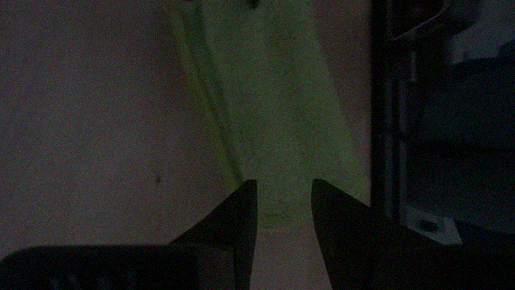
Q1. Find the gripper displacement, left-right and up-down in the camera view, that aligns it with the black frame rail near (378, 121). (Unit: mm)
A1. right 80 millimeters / up 7 millimeters

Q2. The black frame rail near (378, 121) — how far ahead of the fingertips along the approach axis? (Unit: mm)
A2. about 97 millimeters

